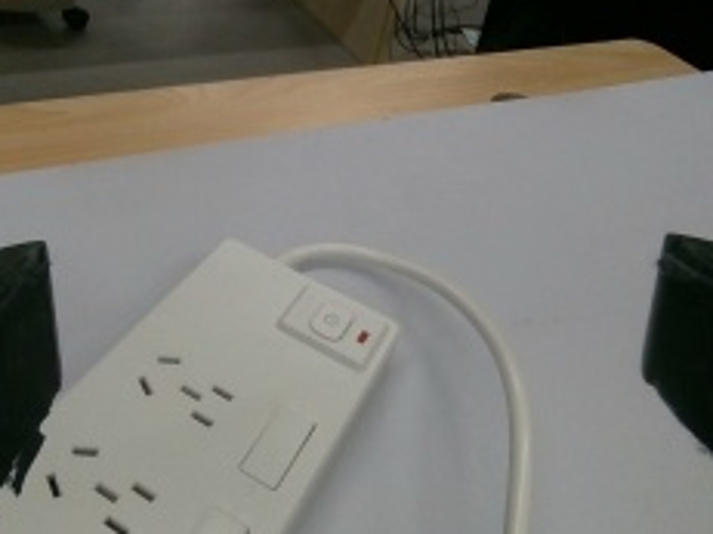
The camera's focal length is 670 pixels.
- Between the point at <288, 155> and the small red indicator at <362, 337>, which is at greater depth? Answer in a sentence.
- Between the point at <288, 155> and the small red indicator at <362, 337>, the object deeper in the scene is the point at <288, 155>.
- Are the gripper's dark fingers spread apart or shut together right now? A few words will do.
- Open, spread apart
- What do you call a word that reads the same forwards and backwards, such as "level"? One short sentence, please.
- It is called a palindrome.
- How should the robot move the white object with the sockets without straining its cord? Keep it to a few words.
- Grip the body, don't pull the cord
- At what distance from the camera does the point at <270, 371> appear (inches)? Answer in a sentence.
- Looking through the camera, the point at <270, 371> is about 9.7in away.
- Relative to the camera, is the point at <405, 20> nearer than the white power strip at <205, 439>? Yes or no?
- No
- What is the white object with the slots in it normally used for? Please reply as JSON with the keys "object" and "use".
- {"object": "power strip", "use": "supplying electricity to several plugged-in devices"}
